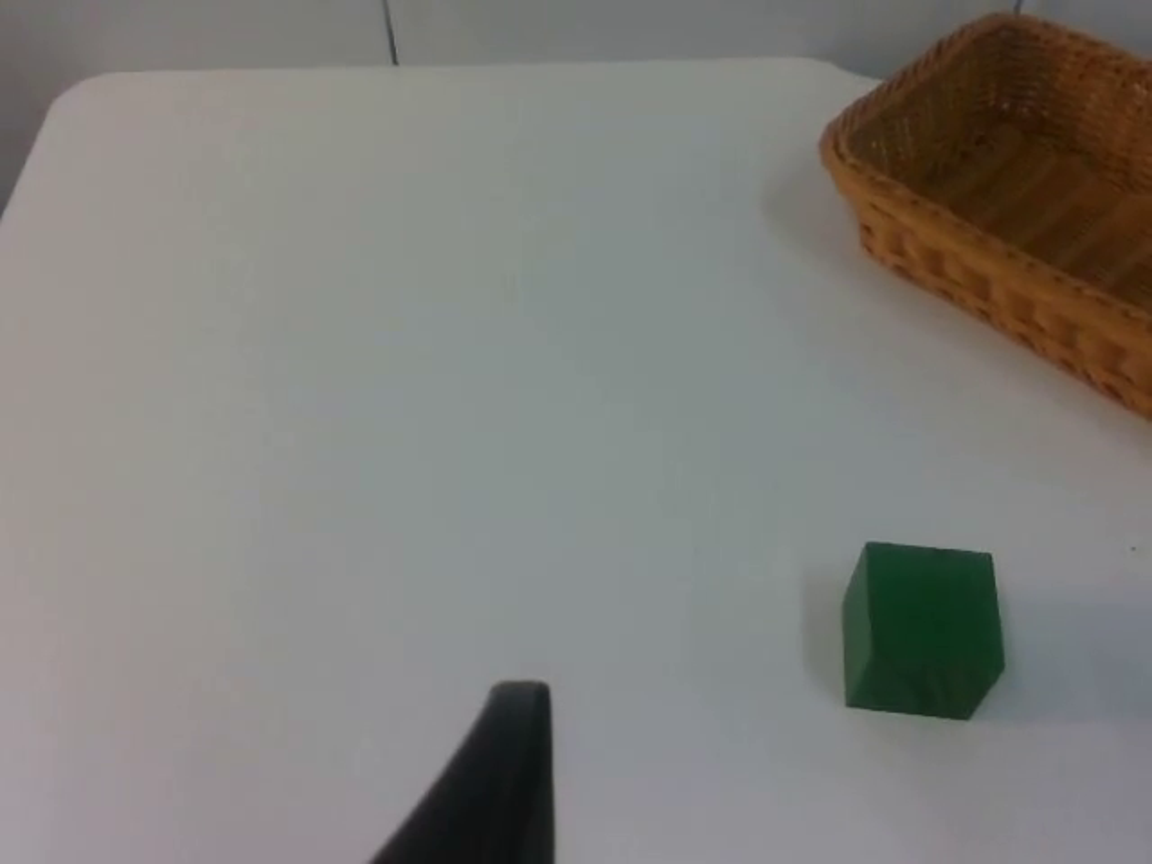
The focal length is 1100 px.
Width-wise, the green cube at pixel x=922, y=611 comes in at 6.3 cm.
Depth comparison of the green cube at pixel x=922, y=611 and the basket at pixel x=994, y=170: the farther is the basket.
